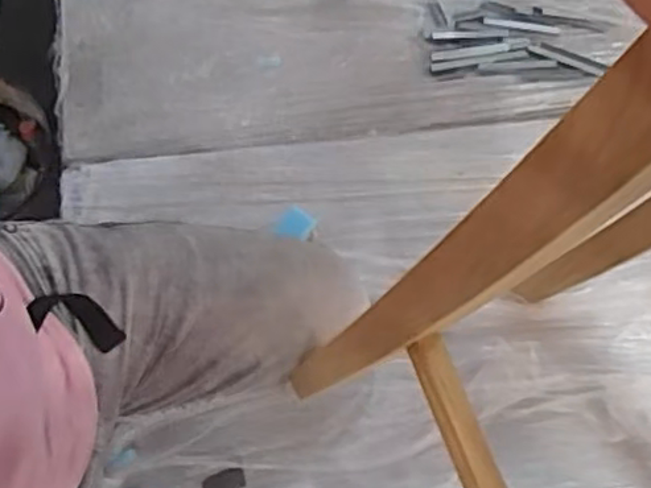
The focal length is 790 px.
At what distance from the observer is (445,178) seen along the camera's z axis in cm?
95.3

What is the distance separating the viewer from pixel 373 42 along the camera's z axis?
3.321 feet

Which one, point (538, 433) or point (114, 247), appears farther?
point (538, 433)

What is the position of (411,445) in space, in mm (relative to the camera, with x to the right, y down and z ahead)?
(92, 216, 840)

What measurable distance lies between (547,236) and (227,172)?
590mm

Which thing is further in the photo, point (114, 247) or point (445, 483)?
point (445, 483)

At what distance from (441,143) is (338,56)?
0.172 m

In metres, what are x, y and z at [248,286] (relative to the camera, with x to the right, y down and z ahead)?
(-0.070, 0.039, 0.717)

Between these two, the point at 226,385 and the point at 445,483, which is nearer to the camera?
the point at 226,385

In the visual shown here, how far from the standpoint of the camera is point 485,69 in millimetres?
1006

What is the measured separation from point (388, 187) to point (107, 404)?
0.426 meters

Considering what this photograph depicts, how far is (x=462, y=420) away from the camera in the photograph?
55.2 cm

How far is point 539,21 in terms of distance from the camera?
102.9cm

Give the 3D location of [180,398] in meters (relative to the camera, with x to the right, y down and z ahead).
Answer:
(-0.133, 0.142, 0.720)

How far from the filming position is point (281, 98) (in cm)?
97.4

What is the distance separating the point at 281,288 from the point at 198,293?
0.275 ft

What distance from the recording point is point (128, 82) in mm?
976

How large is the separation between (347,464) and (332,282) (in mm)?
204

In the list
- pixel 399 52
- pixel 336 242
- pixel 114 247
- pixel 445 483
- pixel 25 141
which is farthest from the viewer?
pixel 25 141

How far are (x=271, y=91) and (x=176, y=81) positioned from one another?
117mm

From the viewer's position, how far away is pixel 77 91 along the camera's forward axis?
3.269 feet

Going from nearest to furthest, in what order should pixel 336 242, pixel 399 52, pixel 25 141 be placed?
1. pixel 336 242
2. pixel 399 52
3. pixel 25 141

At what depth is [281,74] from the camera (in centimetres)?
98.3
